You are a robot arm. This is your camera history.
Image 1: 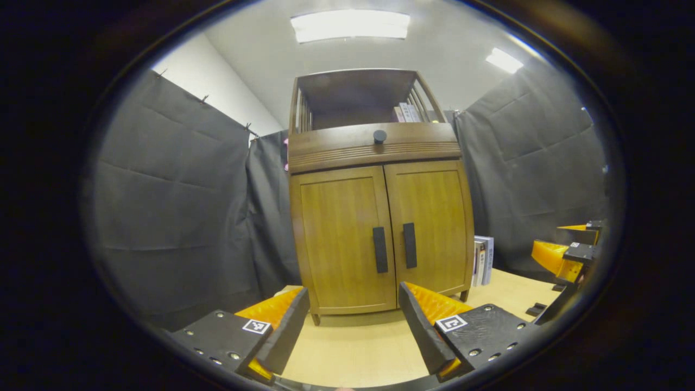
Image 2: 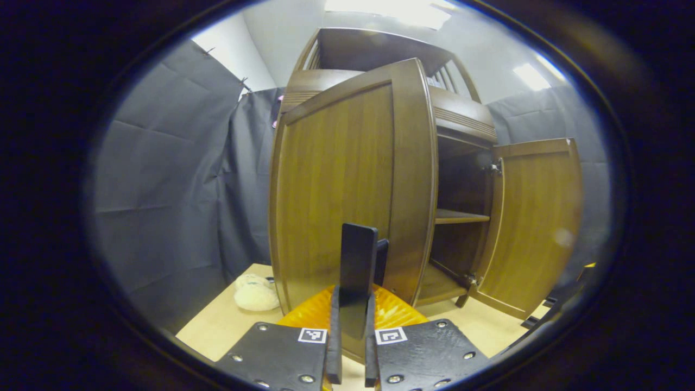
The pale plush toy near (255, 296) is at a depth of 37.3 cm.
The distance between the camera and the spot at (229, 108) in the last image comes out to 84.8 cm.
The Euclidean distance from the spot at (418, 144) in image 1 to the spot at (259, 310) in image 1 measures 60.4 cm.
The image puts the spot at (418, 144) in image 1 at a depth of 52.0 cm.
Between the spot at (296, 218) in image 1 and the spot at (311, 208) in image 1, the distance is 5.5 cm.
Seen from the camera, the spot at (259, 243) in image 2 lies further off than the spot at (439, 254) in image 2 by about 31.0 cm.
